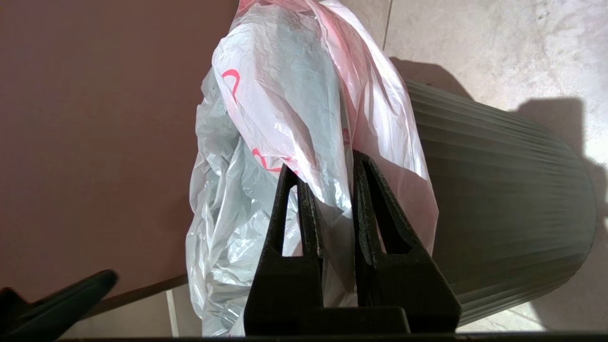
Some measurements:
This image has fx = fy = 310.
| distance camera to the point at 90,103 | 18.0 in |
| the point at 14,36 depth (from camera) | 15.1 in |
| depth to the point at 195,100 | 22.8 in |
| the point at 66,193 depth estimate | 18.1 in |
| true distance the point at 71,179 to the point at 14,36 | 7.9 in |
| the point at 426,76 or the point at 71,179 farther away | the point at 71,179 |
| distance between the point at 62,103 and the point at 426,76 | 20.0 in |
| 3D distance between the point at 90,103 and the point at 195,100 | 6.8 in |
